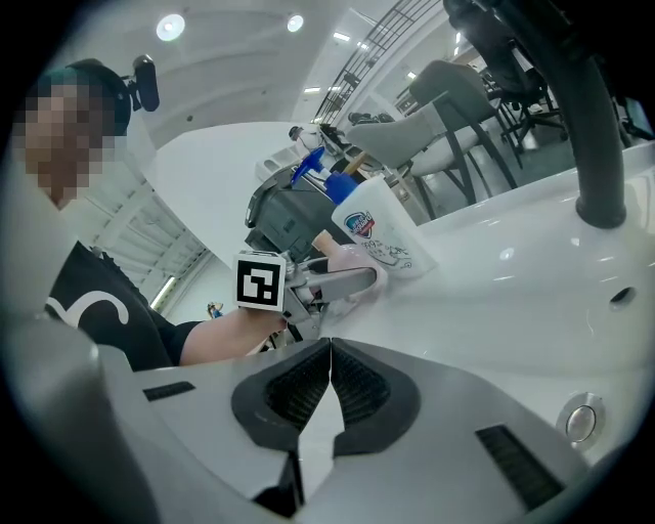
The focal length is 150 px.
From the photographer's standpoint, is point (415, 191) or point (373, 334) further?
point (415, 191)

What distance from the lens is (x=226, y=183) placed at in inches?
75.17

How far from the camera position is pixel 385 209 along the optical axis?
13.1cm

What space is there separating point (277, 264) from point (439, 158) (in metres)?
0.757

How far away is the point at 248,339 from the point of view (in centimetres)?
21.6

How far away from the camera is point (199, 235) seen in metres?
1.133

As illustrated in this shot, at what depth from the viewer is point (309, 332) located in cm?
22.2

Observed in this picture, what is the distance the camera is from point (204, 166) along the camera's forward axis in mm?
1755

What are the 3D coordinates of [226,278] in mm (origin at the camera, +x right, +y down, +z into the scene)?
(-2685, 445, 3530)

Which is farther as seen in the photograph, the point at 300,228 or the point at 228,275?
the point at 228,275

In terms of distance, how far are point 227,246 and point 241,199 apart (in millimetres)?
1185

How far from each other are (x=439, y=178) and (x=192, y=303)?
5.291 m

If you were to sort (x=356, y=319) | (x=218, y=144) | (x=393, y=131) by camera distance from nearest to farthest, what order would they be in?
(x=356, y=319) → (x=393, y=131) → (x=218, y=144)

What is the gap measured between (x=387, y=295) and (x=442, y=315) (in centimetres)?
7.7

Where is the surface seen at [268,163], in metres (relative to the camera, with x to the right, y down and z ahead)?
(-0.986, -1.563, 2.109)

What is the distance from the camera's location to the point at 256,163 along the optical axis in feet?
6.853

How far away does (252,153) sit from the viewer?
219.9 cm

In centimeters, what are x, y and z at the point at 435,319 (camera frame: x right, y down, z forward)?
(9.1, 5.1, 11.5)

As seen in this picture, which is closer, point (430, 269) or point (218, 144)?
point (430, 269)

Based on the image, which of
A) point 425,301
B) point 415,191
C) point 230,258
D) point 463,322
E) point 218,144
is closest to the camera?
point 463,322

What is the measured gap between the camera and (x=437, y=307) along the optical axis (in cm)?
12.1

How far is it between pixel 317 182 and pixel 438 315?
4.078 ft

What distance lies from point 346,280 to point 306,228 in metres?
0.892
